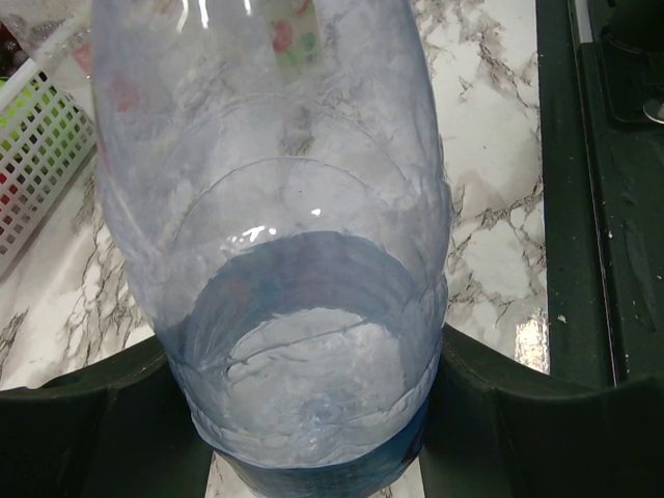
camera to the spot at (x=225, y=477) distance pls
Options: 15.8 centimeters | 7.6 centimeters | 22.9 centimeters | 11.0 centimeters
22.9 centimeters
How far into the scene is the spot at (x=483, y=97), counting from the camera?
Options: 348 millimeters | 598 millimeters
348 millimeters
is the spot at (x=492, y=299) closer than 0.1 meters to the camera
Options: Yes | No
No
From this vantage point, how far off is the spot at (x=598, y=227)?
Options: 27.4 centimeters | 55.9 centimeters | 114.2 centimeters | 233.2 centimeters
27.4 centimeters
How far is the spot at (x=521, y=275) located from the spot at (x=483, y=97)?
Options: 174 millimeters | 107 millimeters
174 millimeters
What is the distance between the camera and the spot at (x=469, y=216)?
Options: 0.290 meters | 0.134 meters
0.290 meters
